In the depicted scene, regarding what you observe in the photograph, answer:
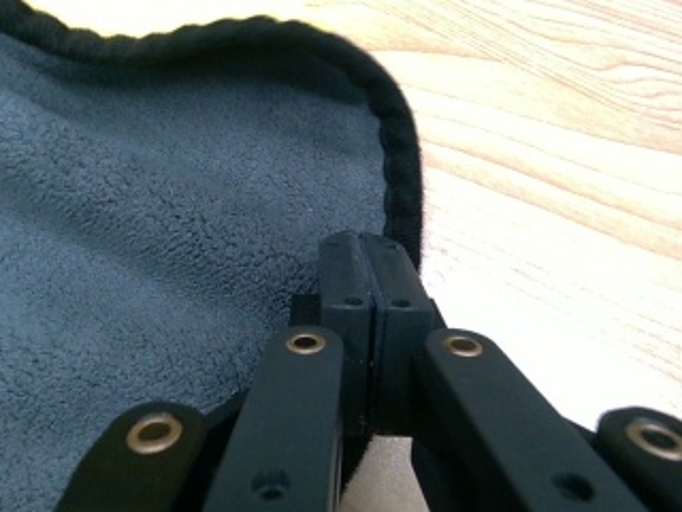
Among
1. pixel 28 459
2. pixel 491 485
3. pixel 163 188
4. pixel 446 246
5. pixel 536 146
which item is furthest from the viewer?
pixel 536 146

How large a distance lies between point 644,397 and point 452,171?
0.242 ft

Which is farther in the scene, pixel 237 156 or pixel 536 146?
pixel 536 146

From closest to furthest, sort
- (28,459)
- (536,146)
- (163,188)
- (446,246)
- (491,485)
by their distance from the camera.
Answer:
(491,485) → (28,459) → (163,188) → (446,246) → (536,146)

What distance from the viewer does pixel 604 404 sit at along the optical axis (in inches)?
4.33

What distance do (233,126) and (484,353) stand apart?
0.085 m

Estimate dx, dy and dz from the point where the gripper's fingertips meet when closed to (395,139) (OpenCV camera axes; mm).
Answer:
(10, -36, 6)

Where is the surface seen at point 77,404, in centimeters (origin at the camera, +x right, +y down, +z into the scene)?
(-4.8, 2.7, 8.2)

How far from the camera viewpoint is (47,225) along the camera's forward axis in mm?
96

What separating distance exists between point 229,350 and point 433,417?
0.136ft

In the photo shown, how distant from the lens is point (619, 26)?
0.176 metres

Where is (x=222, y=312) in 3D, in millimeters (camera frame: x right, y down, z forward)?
(-24, 11, 93)

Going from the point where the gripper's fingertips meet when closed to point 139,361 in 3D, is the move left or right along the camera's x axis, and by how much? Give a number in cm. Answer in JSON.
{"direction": "left", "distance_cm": 4.2}

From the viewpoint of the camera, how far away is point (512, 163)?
0.459ft

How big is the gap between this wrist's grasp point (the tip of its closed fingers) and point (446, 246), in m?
0.028

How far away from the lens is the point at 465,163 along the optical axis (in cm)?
13.8

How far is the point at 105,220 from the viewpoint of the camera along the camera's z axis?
9.7cm

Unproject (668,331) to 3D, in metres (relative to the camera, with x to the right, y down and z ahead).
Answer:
(0.083, 0.019, 0.120)

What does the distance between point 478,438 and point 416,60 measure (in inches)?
5.25

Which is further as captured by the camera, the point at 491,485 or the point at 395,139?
the point at 395,139

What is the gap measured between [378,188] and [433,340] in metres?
0.050

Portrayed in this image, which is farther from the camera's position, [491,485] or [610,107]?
[610,107]

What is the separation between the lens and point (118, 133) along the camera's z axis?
0.113 metres

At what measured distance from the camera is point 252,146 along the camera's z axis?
11.6 cm

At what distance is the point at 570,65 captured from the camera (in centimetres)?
16.3

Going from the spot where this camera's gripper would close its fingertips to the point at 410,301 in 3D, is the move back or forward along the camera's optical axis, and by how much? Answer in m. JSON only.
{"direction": "back", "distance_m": 0.035}

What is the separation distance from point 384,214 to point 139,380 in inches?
2.47
